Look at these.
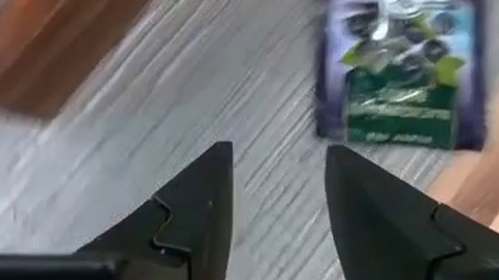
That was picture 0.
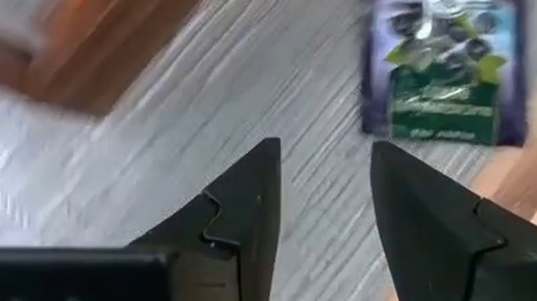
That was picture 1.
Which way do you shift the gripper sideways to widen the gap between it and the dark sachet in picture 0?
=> left
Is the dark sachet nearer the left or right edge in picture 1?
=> right
